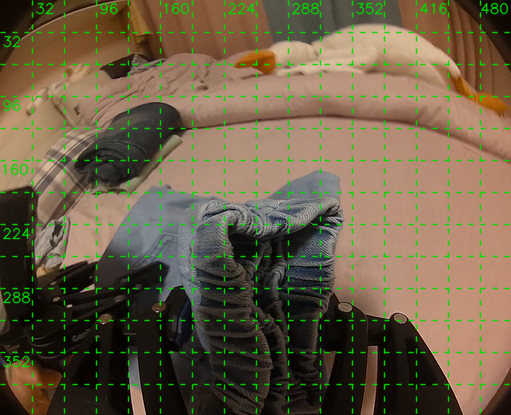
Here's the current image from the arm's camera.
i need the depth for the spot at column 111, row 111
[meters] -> 0.528
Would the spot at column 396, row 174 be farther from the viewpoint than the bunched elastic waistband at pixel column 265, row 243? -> yes
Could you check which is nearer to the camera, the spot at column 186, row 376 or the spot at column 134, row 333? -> spot at column 134, row 333
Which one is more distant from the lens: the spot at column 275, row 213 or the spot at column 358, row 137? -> spot at column 358, row 137
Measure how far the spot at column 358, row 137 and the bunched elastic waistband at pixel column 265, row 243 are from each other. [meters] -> 0.264
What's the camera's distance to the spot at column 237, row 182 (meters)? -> 0.253
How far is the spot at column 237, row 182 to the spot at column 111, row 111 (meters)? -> 0.704
